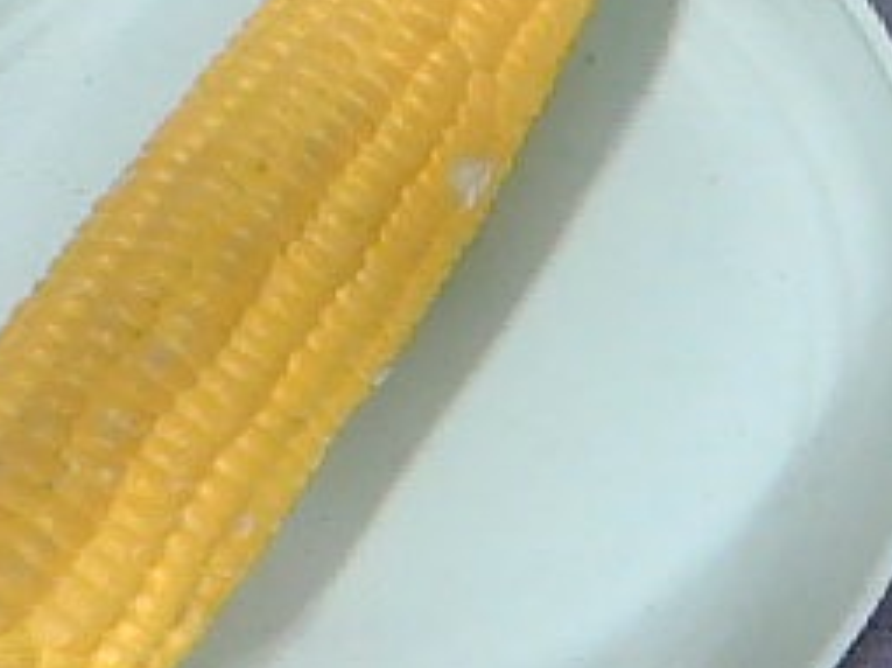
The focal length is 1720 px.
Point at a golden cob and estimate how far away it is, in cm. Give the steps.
Pixel: (61, 536)
Edge pixels: (164, 123), (419, 319)
Span in the image = √((419 - 164)² + (319 - 123)²) = 322 px
Real span ≈ 4.5 cm
Distance = focal length × real span / span in the image = 1720 × 4.5 / 322 = 24.0 cm
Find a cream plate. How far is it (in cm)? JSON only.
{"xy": [610, 522], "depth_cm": 27.2}
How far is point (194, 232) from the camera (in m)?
0.237
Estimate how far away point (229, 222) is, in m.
0.238
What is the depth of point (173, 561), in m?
0.231
